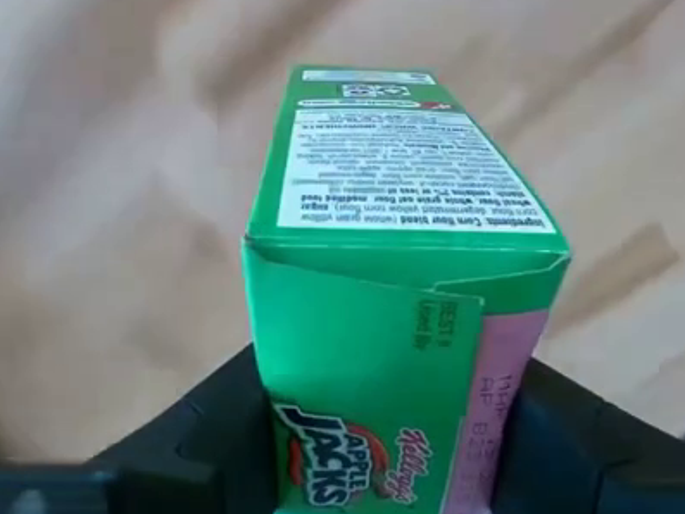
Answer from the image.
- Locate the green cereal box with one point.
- [397, 240]
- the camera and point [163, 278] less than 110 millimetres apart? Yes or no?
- No.
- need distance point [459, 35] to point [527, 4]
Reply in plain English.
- Estimated: 32 millimetres.
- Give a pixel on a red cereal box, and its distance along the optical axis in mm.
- I don't see the red cereal box anywhere in the frame.
